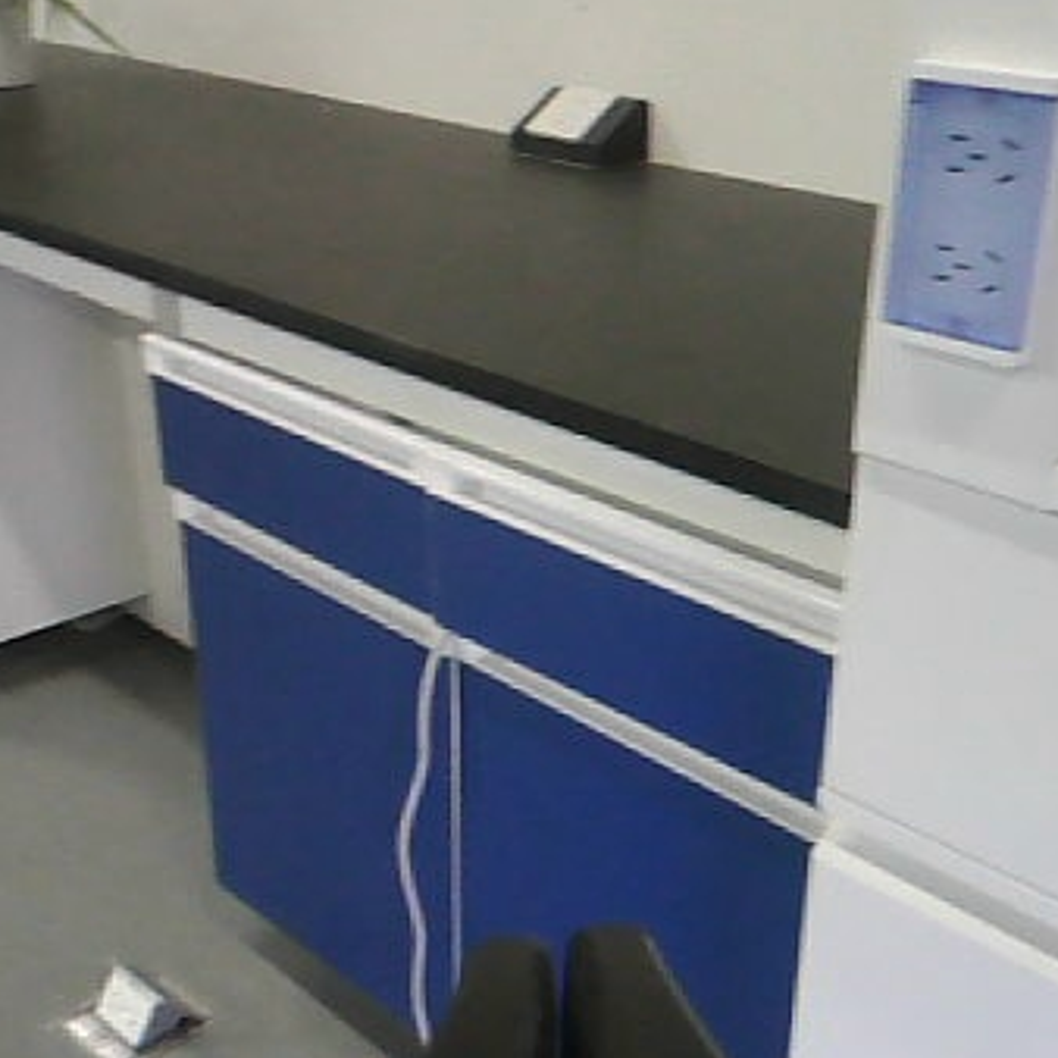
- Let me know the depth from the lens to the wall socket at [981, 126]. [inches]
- The depth is 24.1 in.
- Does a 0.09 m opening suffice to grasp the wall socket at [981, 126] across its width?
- yes
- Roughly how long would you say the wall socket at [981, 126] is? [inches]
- That's around 4.2 in.
